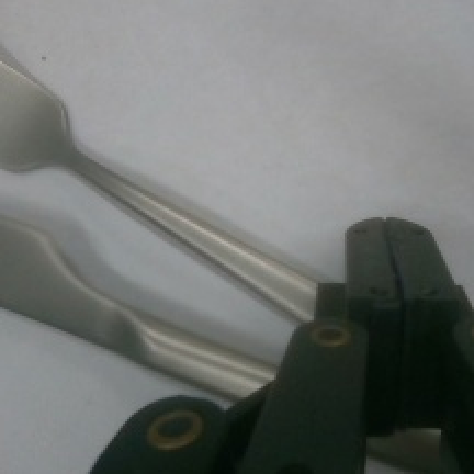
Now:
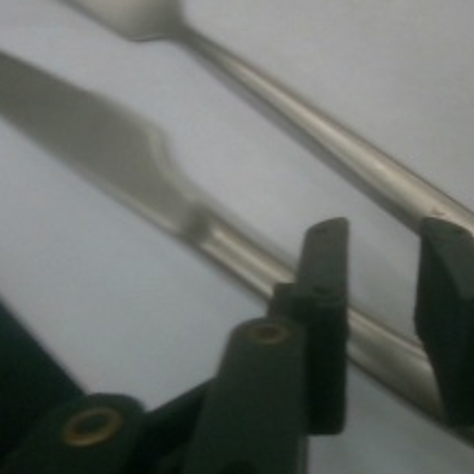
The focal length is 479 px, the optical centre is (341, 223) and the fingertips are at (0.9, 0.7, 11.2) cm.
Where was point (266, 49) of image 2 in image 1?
[169, 166]
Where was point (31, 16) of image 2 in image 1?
out of view
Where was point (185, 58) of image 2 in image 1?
[77, 185]
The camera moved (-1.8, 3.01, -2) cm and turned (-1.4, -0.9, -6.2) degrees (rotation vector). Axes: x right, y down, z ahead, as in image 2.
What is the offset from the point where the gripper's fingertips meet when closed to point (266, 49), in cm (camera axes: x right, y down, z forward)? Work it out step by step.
In image 1: (169, 166)
Lens distortion: small
Corrected for the turn = (169, 166) rotated by (1.4, 0.9, 6.2) degrees = (185, 137)
Parallax in y = 137 - 49 = 88 px
Pixels from centre = 137 - 223 = -86 px
Depth = (focal length × move down - pixels from centre × move ahead) / parallax = (479 × 3.01 - (-86) × (-2)) / 88 = (1441.79 - 172) / 88 = 1269.79 / 88 = 14.4 cm
Right of the camera = (x - centre x) × depth / focal length = (266 - 341) × 14.4 / 479 = -2.3 cm
Down from the camera = (y - centre y) × depth / focal length = (49 - 223) × 14.4 / 479 = -5.2 cm
Offset = (right, down, depth) - fingertips = (-2.3, -5.2, 14.4) - (0.9, 0.7, 11.2) = (-3.2, -5.9, 3.2) cm
Would closing now pinch that exact spot? no
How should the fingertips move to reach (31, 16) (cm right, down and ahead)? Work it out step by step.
In image 1: out of view, so can't triangulate
Estimated depth ≈ 14.5 cm
Right of the camera ≈ -9.5 cm
Down from the camera ≈ -6.4 cm
Offset = (right, down, depth) - fingertips = (-9.5, -6.4, 14.5) - (0.9, 0.7, 11.2) = (-10.4, -7.1, 3.3) cm
Would closing now pinch that exact spot? no
